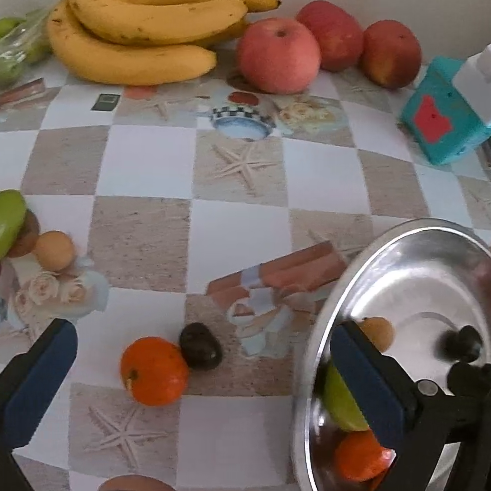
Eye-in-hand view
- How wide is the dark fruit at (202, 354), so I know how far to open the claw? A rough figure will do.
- 2 cm
